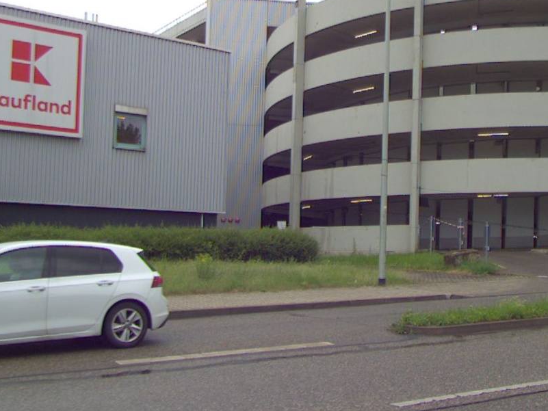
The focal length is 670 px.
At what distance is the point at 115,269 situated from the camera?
9.30 m

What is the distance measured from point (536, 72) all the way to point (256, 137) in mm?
17226

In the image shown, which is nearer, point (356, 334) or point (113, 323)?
point (113, 323)

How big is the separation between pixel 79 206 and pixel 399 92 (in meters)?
18.8

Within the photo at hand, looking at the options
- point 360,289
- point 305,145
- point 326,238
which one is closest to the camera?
point 360,289

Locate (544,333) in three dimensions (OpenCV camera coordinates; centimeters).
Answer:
(407, 185, 1004)

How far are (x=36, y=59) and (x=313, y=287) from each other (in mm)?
15056

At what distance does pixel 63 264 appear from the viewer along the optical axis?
9.13 metres

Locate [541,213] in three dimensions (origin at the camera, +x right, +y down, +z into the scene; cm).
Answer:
(1383, 39, 3453)

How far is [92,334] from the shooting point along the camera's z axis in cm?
979

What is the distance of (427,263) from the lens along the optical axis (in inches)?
1017

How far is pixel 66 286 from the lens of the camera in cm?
881

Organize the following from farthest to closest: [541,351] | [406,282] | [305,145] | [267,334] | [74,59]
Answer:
[305,145] → [74,59] → [406,282] → [267,334] → [541,351]

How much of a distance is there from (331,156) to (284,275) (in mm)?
25827

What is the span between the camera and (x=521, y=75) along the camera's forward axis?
3459 centimetres

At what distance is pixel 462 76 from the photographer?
34707mm

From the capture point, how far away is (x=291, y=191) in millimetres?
36113

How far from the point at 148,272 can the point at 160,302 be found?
0.43 metres

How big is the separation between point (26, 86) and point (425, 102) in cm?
1753

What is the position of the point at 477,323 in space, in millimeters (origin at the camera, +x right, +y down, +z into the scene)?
(3280, 1827, 10775)

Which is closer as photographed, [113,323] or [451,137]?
[113,323]

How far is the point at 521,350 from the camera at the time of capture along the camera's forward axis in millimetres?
8445

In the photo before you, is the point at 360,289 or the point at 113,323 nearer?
the point at 113,323
